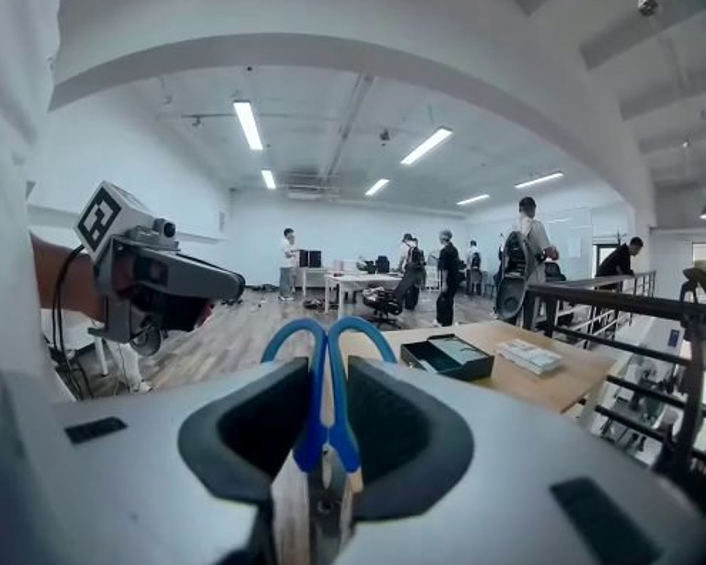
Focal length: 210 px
<question>Which is closest to the camera between the spot at pixel 273,180 and the spot at pixel 210,340?</question>
<answer>The spot at pixel 210,340</answer>
<question>Out of the spot at pixel 263,341 and the spot at pixel 380,157, which one is the farther away?</question>
<answer>The spot at pixel 380,157</answer>
<question>Estimate the distance that separates the spot at pixel 263,341 and the spot at pixel 173,114. (Unit: feet)</question>
<answer>Approx. 12 ft</answer>
<question>What's the camera's distance to the spot at pixel 247,351 (feet)?</question>
<answer>Approx. 8 ft</answer>
<question>What depth does the camera see the spot at pixel 173,114 at (feet)?</question>
<answer>Approx. 6 ft</answer>
